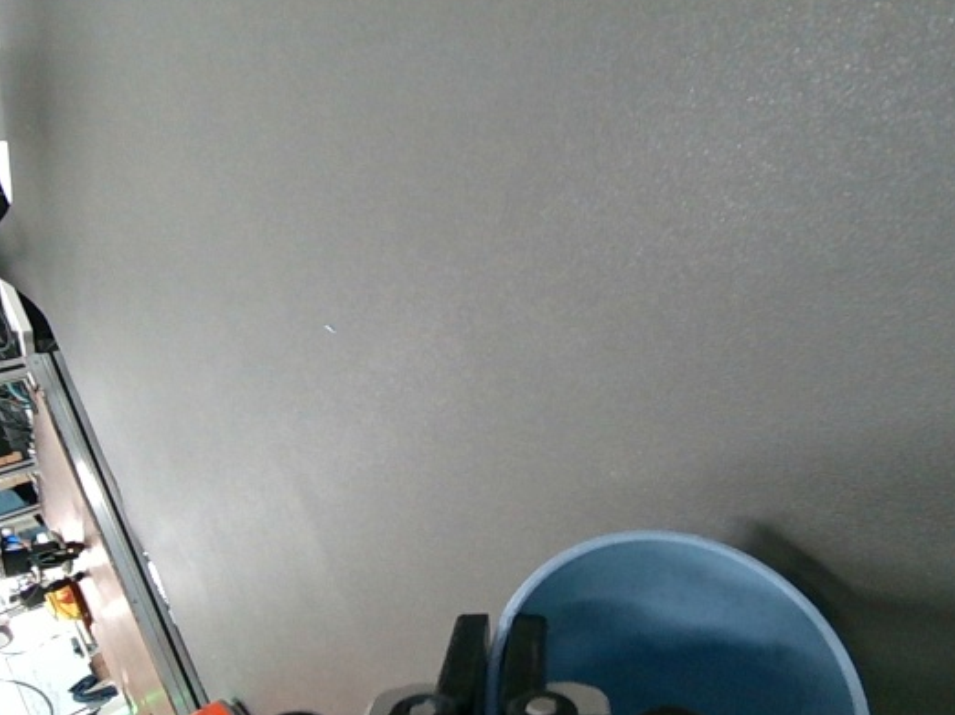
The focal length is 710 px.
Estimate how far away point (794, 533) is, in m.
0.170
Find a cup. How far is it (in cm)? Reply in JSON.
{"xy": [705, 651], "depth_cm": 17.1}
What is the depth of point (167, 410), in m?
0.641
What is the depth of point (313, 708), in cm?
57.6
